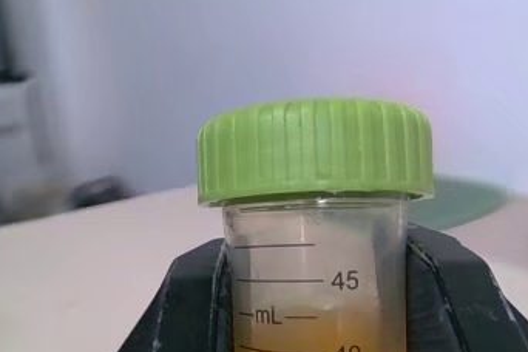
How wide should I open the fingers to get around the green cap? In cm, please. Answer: 1.3cm
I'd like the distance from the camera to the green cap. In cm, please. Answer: 7.9cm
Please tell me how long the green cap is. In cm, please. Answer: 3.4cm
